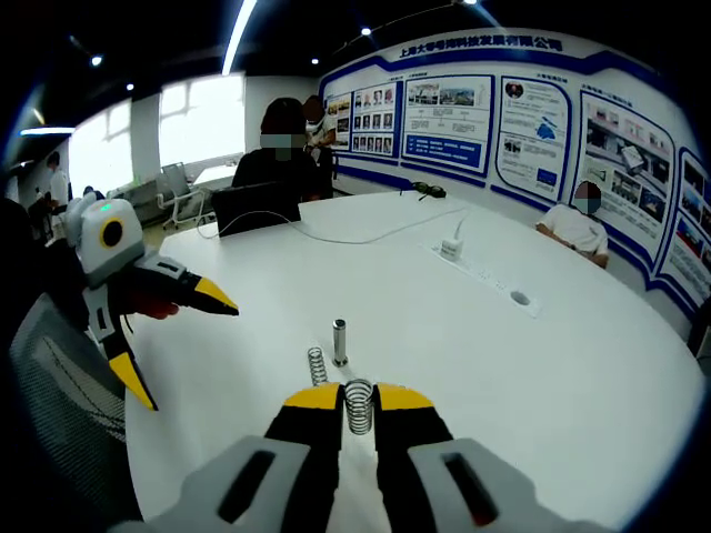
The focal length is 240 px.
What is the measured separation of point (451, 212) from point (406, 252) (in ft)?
1.34

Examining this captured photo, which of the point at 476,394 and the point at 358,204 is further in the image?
the point at 358,204

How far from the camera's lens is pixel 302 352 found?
24.7 centimetres

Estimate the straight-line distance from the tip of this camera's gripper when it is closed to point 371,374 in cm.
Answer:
10.9

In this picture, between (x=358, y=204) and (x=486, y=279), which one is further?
(x=358, y=204)

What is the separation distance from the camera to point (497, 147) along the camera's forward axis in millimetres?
1642

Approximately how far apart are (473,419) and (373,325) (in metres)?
0.17

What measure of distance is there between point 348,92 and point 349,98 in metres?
0.13

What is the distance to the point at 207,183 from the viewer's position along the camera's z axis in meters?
1.59

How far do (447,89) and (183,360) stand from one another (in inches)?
111.10

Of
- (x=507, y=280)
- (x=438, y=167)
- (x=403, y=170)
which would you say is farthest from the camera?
(x=403, y=170)

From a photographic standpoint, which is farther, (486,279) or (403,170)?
(403,170)

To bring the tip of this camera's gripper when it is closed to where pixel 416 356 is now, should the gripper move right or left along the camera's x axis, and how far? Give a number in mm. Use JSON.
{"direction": "right", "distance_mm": 60}

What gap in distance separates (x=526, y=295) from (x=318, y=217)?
1.810ft

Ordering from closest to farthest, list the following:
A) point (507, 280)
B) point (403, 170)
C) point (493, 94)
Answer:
point (507, 280)
point (493, 94)
point (403, 170)

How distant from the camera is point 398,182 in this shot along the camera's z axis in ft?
9.60

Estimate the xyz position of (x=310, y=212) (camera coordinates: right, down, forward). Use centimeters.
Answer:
(-14.7, -18.7, 67.4)

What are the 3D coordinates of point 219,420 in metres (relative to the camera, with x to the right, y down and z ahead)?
(-0.133, 0.138, 0.160)

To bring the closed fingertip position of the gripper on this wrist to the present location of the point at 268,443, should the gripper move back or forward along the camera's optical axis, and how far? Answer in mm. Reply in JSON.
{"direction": "back", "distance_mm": 75}

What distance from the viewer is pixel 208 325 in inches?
10.39

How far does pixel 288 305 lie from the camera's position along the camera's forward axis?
0.31 m

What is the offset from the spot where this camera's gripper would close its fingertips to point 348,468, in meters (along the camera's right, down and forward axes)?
(-0.013, 0.094, 0.016)

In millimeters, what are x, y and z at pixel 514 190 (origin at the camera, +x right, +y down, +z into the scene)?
(1397, -761, 1667)

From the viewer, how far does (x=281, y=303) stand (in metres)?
0.32

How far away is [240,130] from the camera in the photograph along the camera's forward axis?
11.305 feet

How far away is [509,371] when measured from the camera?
0.22m

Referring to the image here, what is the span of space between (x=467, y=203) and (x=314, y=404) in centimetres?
105.6
